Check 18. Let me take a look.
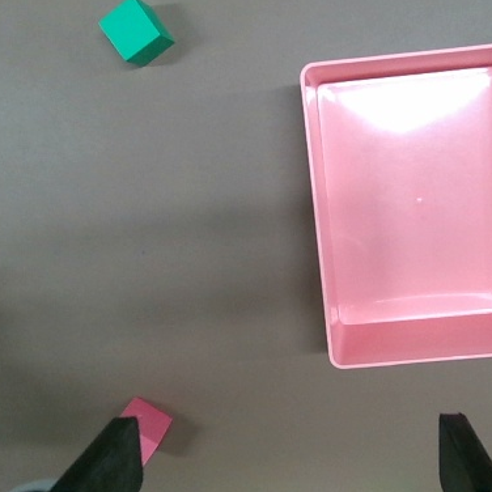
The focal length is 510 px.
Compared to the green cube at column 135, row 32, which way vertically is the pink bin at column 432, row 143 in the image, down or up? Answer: down
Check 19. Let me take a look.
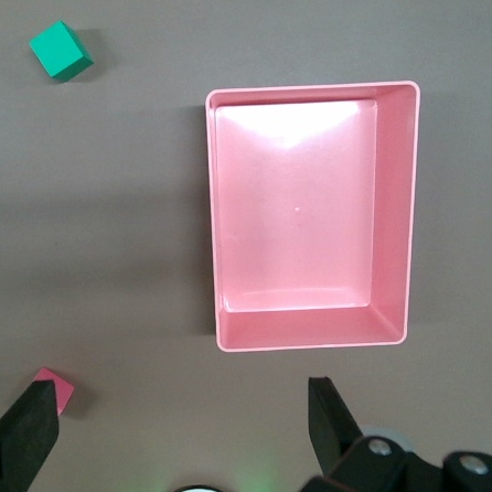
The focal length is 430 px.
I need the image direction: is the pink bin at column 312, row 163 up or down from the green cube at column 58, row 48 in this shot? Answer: down
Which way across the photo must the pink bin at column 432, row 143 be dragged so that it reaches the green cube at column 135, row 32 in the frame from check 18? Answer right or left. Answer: left
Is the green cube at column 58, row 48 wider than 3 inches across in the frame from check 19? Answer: no
